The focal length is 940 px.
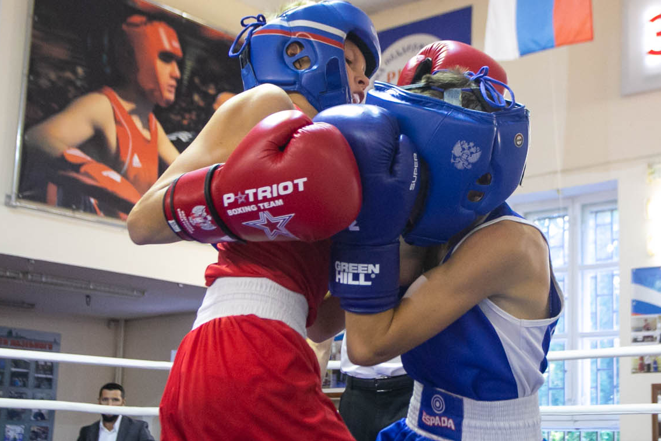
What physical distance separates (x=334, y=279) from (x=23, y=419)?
8648 millimetres

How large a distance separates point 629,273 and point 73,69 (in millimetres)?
4441

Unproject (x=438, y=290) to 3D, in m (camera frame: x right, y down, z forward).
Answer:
(0.14, 0.09, 1.25)

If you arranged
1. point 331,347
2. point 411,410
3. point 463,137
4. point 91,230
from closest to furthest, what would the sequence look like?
point 463,137 < point 411,410 < point 331,347 < point 91,230

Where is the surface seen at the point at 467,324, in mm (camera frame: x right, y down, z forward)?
(193, 146, 1317)

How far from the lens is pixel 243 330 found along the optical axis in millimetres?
1289

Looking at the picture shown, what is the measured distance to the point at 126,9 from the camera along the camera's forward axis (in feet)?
26.1

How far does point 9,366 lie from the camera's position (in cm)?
931

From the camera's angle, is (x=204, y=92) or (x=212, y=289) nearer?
(x=212, y=289)

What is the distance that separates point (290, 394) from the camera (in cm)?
122

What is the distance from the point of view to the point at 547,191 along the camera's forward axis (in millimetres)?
7113

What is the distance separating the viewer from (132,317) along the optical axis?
10.1 m

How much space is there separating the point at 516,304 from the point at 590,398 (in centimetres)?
600

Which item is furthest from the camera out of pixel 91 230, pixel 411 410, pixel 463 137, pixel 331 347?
pixel 91 230

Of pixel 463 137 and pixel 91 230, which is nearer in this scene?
pixel 463 137

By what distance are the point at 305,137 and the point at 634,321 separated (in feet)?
18.1

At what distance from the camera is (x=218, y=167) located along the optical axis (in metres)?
1.22

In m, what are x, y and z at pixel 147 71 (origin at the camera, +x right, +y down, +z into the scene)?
(-1.47, -1.19, 8.03)

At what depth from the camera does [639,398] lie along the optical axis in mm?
6005

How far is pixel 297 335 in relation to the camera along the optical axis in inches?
52.0

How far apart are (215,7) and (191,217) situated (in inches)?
305

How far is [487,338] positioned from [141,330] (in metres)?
9.02

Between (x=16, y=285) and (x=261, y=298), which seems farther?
(x=16, y=285)
